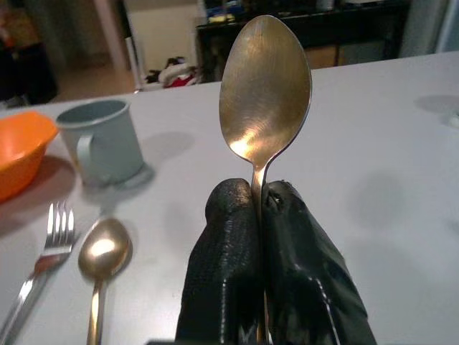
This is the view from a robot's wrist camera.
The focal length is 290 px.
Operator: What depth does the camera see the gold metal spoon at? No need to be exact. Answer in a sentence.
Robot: Looking through the camera, the gold metal spoon is about 114 mm away.
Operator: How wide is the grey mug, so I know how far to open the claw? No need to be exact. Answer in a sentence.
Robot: To fit around the grey mug, the fingers should spread 71 mm.
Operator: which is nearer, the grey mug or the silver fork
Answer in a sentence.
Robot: Checking the grey mug against the silver fork, the one with less depth is the silver fork.
